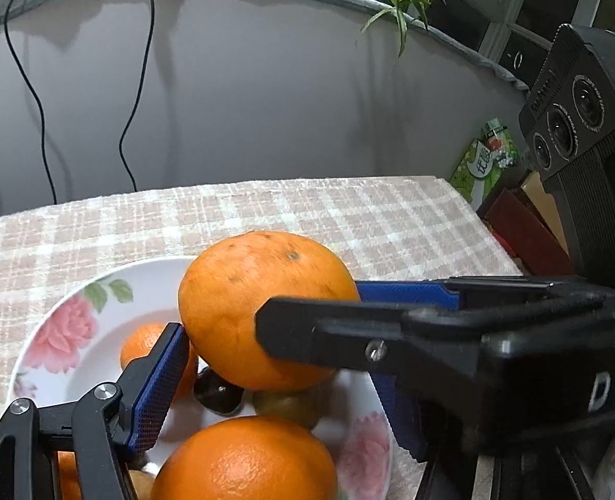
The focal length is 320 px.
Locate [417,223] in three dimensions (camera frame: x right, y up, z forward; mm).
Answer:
(116, 27, 319)

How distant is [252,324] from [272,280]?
0.015 m

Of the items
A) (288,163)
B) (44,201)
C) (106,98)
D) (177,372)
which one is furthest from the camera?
(288,163)

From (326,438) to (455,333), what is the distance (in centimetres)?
11.3

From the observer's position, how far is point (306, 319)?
86 mm

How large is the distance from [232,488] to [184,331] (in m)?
0.060

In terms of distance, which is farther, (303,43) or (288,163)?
(288,163)

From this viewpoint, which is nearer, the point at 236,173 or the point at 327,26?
the point at 327,26

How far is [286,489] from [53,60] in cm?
42.4

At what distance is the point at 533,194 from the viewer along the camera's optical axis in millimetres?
615

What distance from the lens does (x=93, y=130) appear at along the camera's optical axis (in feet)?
1.036

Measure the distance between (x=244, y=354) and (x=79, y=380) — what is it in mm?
94

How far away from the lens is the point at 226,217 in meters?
0.244

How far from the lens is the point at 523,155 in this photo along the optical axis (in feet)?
2.900

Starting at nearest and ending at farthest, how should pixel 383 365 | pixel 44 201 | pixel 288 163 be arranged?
pixel 383 365, pixel 44 201, pixel 288 163

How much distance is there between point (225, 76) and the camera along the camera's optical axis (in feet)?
1.163

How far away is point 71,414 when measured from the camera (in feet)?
0.183

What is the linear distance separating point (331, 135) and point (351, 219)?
0.280m

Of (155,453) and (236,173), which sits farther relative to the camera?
(236,173)

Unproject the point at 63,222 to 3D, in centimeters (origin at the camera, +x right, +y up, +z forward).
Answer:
(-18.4, 2.1, 18.8)

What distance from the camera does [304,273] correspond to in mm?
106

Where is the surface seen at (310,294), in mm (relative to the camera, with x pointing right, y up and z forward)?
(1, -14, 102)

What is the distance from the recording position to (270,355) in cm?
9.3
